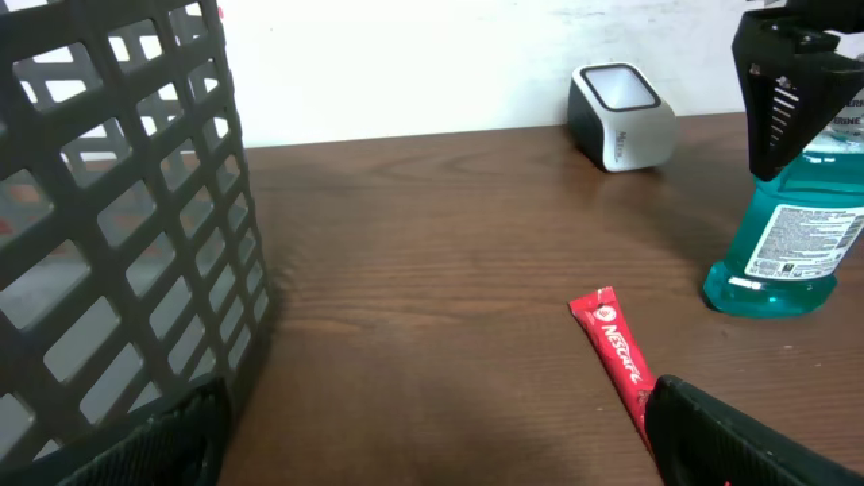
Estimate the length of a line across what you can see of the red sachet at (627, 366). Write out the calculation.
Real size ≈ 2.3 cm
Opposite edges: (610, 375), (643, 359)
Size in pixels = √((643 − 610)² + (375 − 359)²) = 37 px
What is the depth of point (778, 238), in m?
0.269
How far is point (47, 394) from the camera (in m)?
0.124
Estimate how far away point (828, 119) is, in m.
0.209
